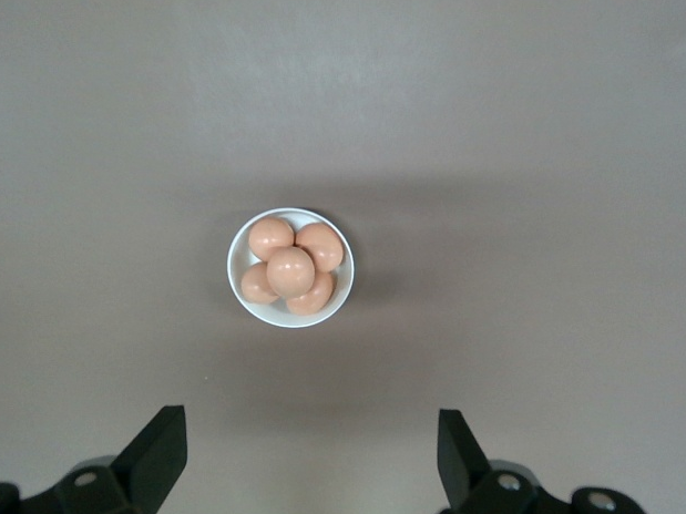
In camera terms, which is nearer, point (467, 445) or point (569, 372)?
point (467, 445)

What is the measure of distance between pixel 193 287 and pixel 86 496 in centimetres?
37.4

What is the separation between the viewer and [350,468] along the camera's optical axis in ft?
1.74

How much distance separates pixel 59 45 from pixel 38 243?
0.19 meters

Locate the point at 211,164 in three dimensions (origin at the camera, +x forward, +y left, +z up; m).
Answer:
(0.420, 0.129, 0.090)

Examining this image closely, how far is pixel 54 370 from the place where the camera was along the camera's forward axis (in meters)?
0.49

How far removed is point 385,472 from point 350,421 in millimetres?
89

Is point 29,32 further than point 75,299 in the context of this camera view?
No

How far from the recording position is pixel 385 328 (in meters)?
0.47

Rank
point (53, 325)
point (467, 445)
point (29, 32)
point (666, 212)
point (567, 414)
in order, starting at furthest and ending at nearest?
point (567, 414)
point (53, 325)
point (666, 212)
point (29, 32)
point (467, 445)

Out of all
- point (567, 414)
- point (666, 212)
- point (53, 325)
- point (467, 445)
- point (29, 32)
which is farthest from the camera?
point (567, 414)

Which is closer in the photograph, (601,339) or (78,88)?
(78,88)

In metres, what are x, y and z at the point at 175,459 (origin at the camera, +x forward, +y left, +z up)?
(0.141, 0.056, -0.067)

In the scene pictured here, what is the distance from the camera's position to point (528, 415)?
510mm

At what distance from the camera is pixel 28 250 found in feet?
1.46

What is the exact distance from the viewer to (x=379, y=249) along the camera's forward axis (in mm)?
447

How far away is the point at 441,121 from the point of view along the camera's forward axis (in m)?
0.41

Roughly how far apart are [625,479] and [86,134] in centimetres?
74.1

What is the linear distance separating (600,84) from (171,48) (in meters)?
0.40

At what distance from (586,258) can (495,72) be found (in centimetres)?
21.6

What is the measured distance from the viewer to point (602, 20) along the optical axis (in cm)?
38.5

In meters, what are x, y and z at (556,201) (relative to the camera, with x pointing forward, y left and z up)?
(0.434, -0.217, 0.057)

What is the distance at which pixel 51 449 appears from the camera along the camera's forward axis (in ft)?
1.70
